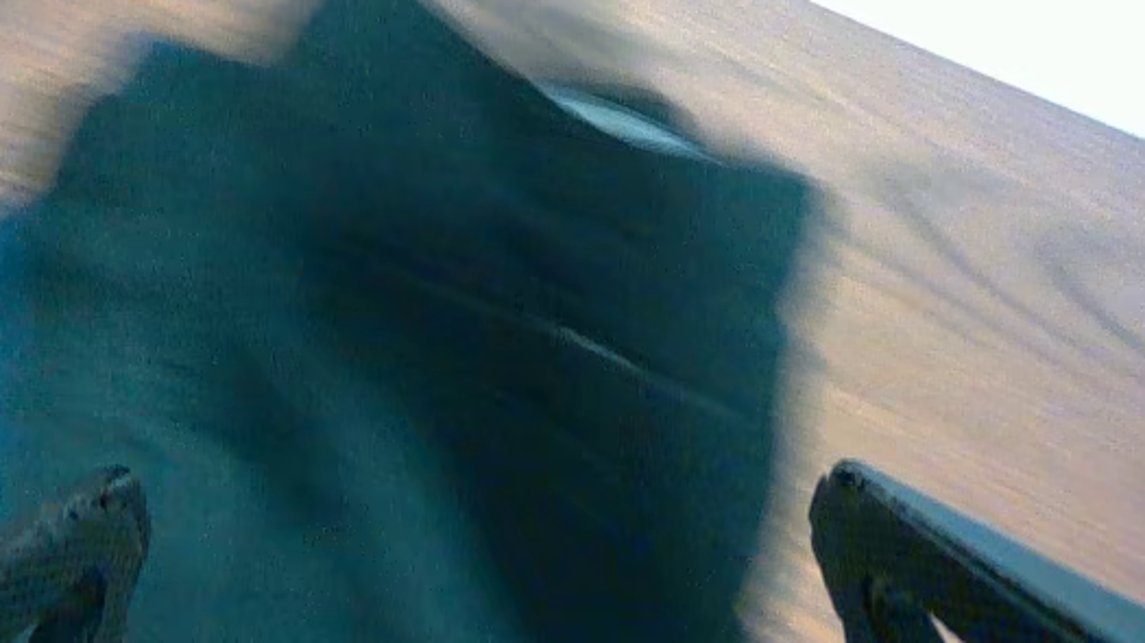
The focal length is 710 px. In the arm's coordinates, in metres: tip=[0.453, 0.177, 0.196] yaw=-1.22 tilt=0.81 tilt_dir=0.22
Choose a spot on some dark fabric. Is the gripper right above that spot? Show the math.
Dark fabric: pixel (469, 487)
Going straight down, the gripper lands at: (424, 502)
Gap right in the image ≈ 0.014 m
Gap up in the image ≈ 0.004 m
Image right, in the arm's axes = (cos(yaw), sin(yaw)) = (cos(-1.22), sin(-1.22)) = (0.344, -0.939)
Image up, in the arm's axes = (-sin(yaw), cos(yaw)) = (0.939, 0.344)
Move = gap right × image right + gap up × image up = 0.014 × (0.344, -0.939) + 0.004 × (0.939, 0.344) = (0.009, -0.012) m
New position = tip + move = (0.453, 0.177) + (0.009, -0.012) = (0.462, 0.165) m
Length of the move = √(0.009² + (-0.012)²) = 0.015 m
Lined up (within 0.02 m)? 0.015 < 0.02, so yes
